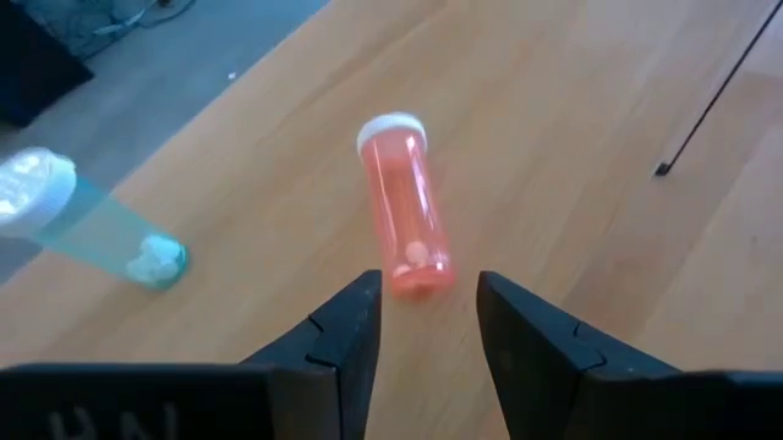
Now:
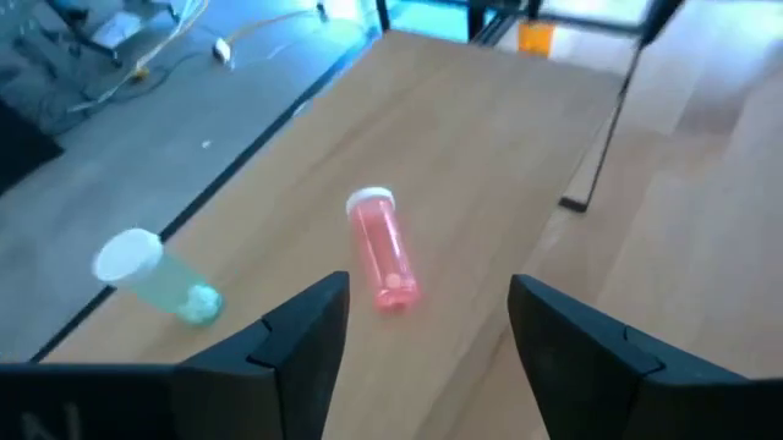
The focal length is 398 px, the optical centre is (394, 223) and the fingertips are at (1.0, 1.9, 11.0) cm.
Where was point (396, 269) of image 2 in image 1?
[421, 236]
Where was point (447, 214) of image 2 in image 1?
[496, 161]
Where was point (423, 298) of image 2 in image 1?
[457, 281]
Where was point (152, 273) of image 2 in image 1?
[60, 218]
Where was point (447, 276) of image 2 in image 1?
[492, 250]
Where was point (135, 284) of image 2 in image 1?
[35, 233]
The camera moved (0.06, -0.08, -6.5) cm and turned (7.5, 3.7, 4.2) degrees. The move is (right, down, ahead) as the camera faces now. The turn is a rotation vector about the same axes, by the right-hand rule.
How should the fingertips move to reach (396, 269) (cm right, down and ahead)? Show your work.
In image 1: (421, 236)
Lens distortion: small
With the camera's turn undone = (421, 236) rotated by (-7.5, -3.7, -4.2) degrees = (398, 287)
Disparity in y = 287 - 269 = 18 px
Pixels from centre = 287 - 223 = 64 px
Depth = (focal length × move down - pixels from centre × move ahead) / disparity = (398 × (-0.08) - 64 × (-6.5)) / 18 = (-31.84 - (-416)) / 18 = 384.16 / 18 = 21.3 cm
Right of the camera = (x - centre x) × depth / focal length = (396 - 394) × 21.3 / 398 = 0.1 cm
Down from the camera = (y - centre y) × depth / focal length = (269 - 223) × 21.3 / 398 = 2.5 cm
Offset = (right, down, depth) - fingertips = (0.1, 2.5, 21.3) - (1.0, 1.9, 11.0) = (-0.9, 0.6, 10.3) cm
Between the fingers? no
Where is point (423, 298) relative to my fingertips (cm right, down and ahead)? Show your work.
In image 1: (457, 281)
Lens distortion: small
With the camera's turn undone = (457, 281) rotated by (-7.5, -3.7, -4.2) degrees = (438, 331)
Disparity in y = 331 - 298 = 33 px
Pixels from centre = 331 - 223 = 108 px
Depth = (focal length × move down - pixels from centre × move ahead) / disparity = (398 × (-0.08) - 108 × (-6.5)) / 33 = (-31.84 - (-702)) / 33 = 670.16 / 33 = 20.3 cm
Right of the camera = (x - centre x) × depth / focal length = (423 - 394) × 20.3 / 398 = 1.5 cm
Down from the camera = (y - centre y) × depth / focal length = (298 - 223) × 20.3 / 398 = 3.8 cm
Offset = (right, down, depth) - fingertips = (1.5, 3.8, 20.3) - (1.0, 1.9, 11.0) = (0.5, 1.9, 9.3) cm
Between the fingers? no
